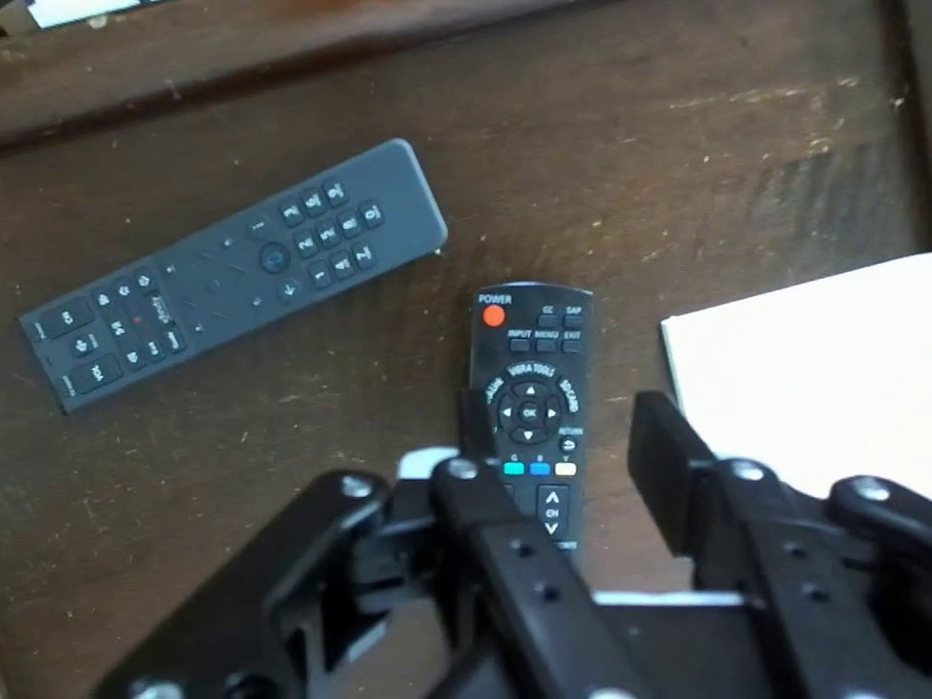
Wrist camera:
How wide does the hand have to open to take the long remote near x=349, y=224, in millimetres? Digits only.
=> 43
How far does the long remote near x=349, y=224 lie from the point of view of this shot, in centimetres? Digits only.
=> 27.5
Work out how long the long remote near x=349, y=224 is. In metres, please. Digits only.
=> 0.168
